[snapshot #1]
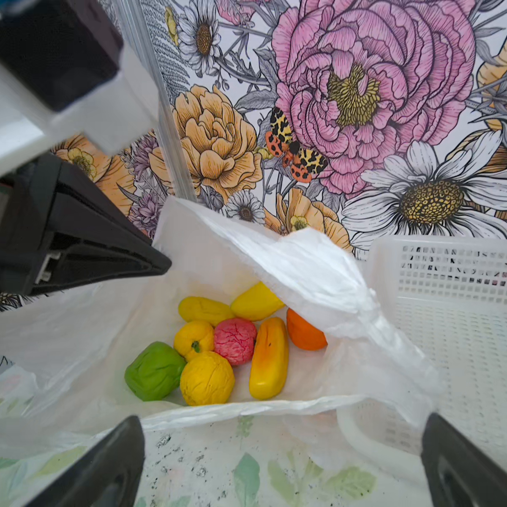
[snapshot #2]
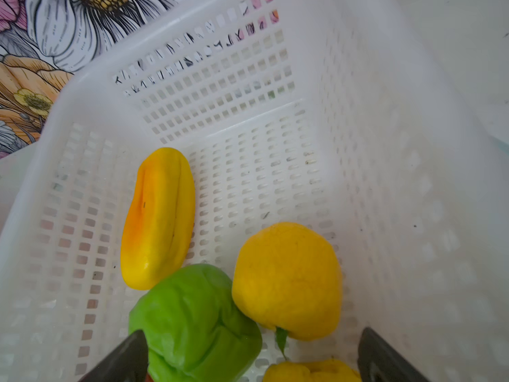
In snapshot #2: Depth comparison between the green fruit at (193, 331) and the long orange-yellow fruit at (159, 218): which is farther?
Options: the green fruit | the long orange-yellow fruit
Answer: the long orange-yellow fruit
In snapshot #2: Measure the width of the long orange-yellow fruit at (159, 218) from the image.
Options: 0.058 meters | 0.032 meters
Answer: 0.058 meters
